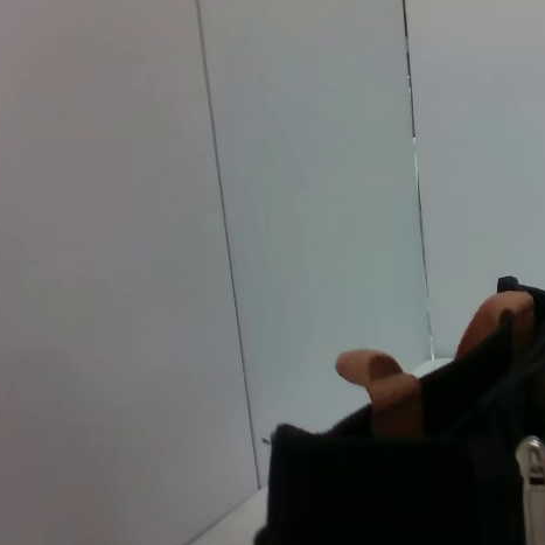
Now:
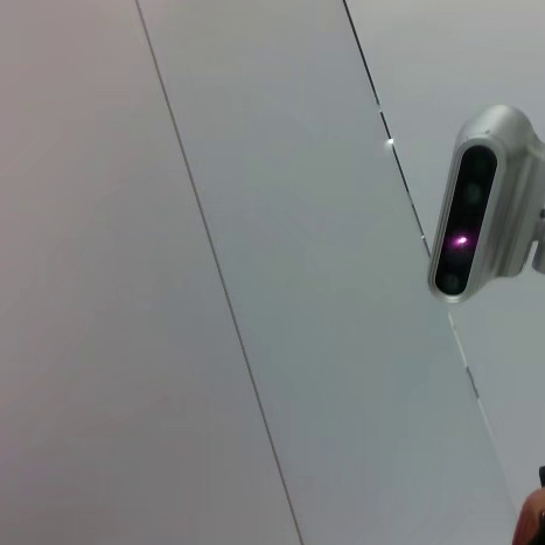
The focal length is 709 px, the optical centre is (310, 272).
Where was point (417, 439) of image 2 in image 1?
[358, 252]
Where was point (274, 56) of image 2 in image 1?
out of view
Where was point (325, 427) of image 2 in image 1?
[274, 221]
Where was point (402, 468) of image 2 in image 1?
[338, 276]
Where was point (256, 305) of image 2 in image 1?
[228, 78]
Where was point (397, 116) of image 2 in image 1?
out of view
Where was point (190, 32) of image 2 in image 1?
out of view
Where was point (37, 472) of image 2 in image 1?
out of view
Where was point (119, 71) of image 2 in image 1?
out of view
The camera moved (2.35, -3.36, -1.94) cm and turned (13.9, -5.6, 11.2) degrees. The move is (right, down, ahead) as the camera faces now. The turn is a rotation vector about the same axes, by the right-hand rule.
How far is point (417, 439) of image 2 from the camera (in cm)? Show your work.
Same point in image 1: (358, 252)
Lens distortion: small
Without the rotation = (358, 252) rotated by (-13.9, 5.6, -11.2) degrees = (442, 410)
Parallax in y = 410 - 439 = -29 px
Pixels from centre = 410 - 272 = 138 px
Depth = (focal length * move down - pixels from centre * move ahead) / parallax = (709 * (-3.36) - 138 * (-1.94)) / (-29) = (-2382.24 - (-267.72)) / (-29) = -2114.52 / (-29) = 72.9 cm
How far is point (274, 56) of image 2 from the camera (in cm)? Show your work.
Same point in image 1: out of view, so can't triangulate
Depth ≈ 73.6 cm
